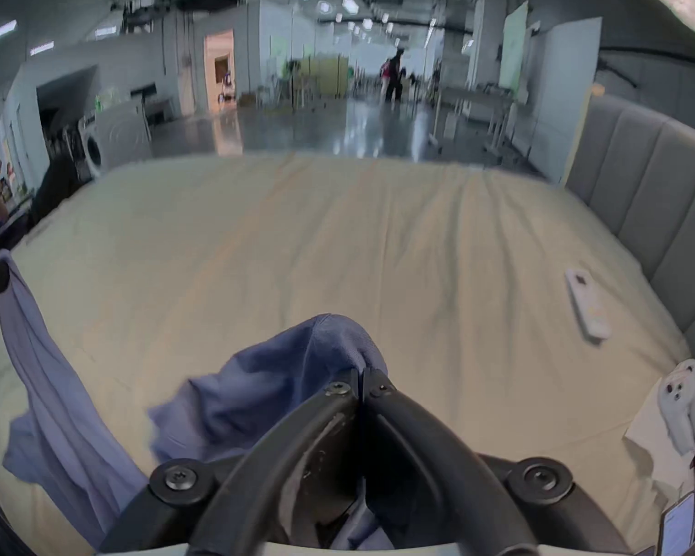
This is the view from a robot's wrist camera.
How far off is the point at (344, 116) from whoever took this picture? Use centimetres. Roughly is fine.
It's about 389 cm away.
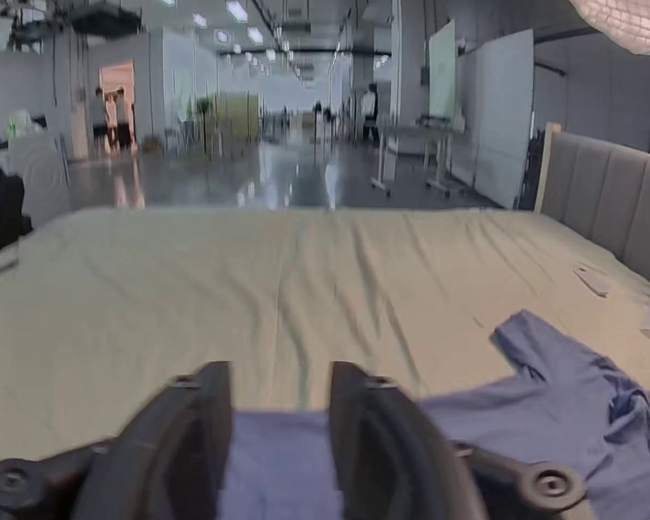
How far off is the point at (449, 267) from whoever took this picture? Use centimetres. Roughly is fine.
It's about 69 cm away.
